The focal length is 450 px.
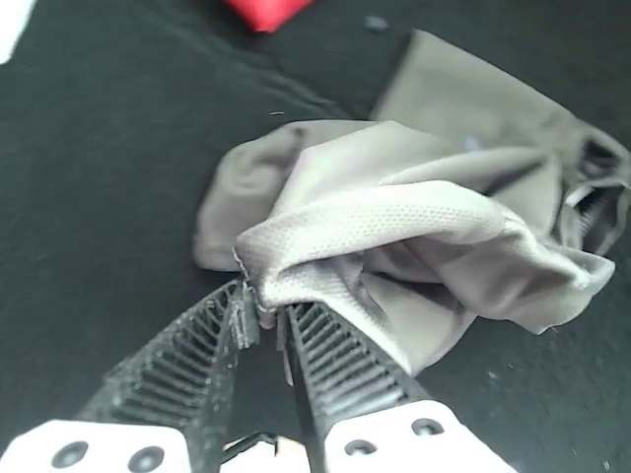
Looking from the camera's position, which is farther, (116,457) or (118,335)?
(118,335)

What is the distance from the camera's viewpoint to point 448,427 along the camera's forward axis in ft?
0.250

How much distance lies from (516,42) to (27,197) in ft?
0.987

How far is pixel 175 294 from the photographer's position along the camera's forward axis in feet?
0.900

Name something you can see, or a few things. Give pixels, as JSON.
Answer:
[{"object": "grey shirt", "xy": [394, 222]}]

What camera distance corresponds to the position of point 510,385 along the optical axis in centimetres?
25.9

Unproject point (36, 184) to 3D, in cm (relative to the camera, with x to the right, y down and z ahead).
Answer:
(-16.4, -2.8, 27.7)

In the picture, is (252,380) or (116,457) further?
(252,380)

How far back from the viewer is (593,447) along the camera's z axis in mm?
259

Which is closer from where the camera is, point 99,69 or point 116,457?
point 116,457

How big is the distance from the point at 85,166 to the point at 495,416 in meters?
0.285

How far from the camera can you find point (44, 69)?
0.883 feet

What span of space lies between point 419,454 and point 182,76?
0.805 feet

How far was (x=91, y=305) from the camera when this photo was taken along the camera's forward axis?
0.905 ft

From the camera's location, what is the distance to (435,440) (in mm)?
74

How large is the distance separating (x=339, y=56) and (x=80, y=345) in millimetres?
232

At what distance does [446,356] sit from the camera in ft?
0.861

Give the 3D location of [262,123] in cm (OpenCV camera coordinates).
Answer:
(-2.4, -6.2, 26.2)
